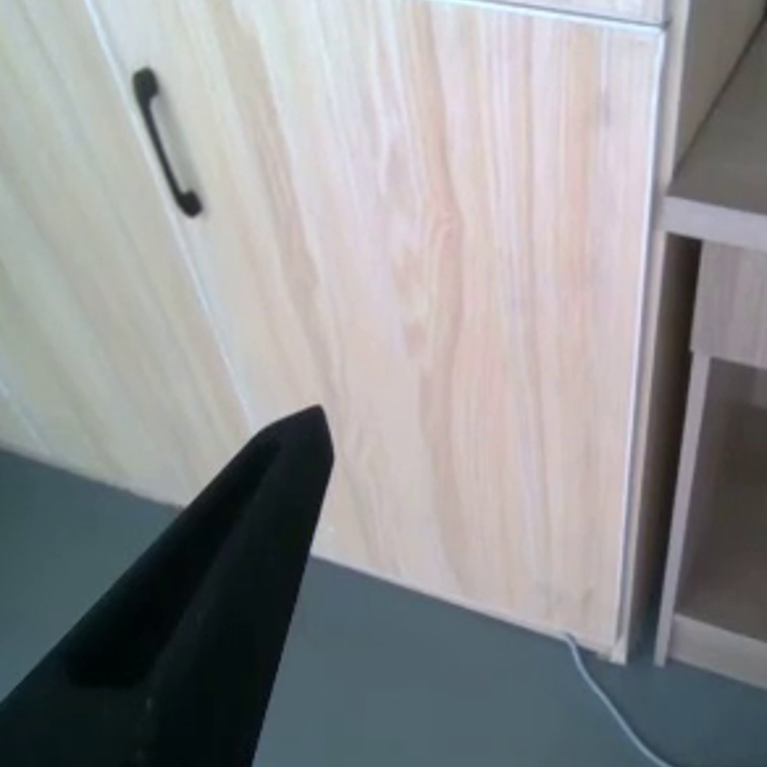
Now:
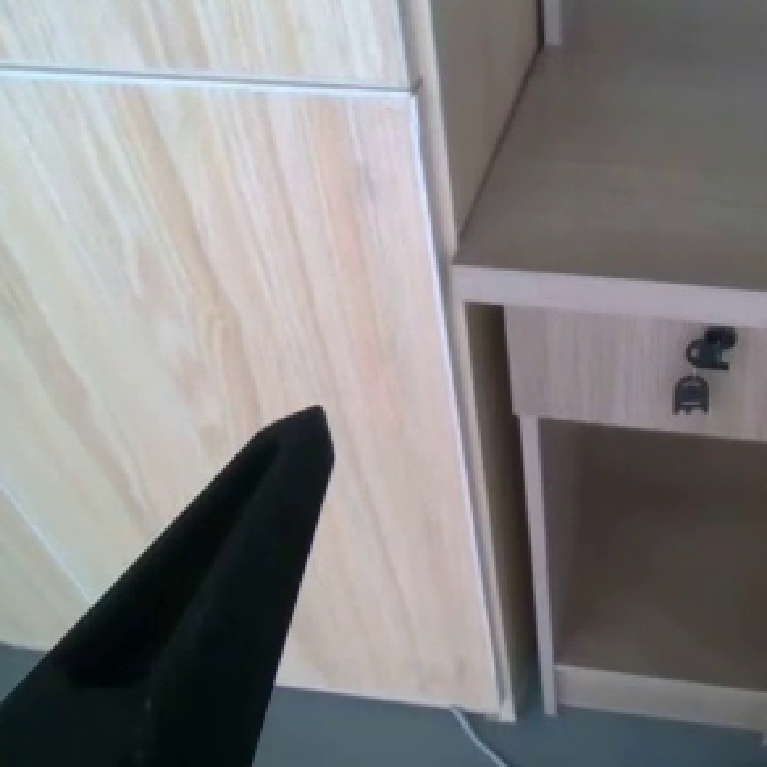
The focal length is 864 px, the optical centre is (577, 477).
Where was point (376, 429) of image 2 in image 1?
[561, 346]
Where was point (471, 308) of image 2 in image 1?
[672, 239]
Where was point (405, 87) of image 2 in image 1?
[658, 23]
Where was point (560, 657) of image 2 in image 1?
[680, 608]
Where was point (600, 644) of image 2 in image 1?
[720, 602]
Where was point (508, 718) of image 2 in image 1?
[618, 659]
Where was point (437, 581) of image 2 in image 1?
[584, 505]
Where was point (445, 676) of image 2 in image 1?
[570, 603]
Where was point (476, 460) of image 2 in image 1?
[646, 390]
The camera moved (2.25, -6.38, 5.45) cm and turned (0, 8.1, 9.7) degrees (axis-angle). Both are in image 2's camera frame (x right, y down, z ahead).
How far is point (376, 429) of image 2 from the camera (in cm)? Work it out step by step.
In image 1: (561, 346)
Lens distortion: small
Corrected for the turn = (561, 346) rotated by (0, -8.1, -9.7) degrees = (416, 359)
Parallax in y = 359 - 429 = -70 px
Pixels from centre = 359 - 477 = -118 px
Depth = (focal length * move down - pixels from centre * move ahead) / parallax = (864 * (-6.38) - (-118) * 5.45) / (-70) = (-5512.32 - (-643.1)) / (-70) = -4869.22 / (-70) = 69.6 cm
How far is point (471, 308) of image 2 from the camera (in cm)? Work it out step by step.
In image 1: (672, 239)
Lens distortion: small
Corrected for the turn = (672, 239) rotated by (0, -8.1, -9.7) degrees = (509, 237)
Parallax in y = 237 - 308 = -71 px
Pixels from centre = 237 - 477 = -240 px
Depth = (focal length * move down - pixels from centre * move ahead) / parallax = (864 * (-6.38) - (-240) * 5.45) / (-71) = (-5512.32 - (-1308)) / (-71) = -4204.32 / (-71) = 59.2 cm
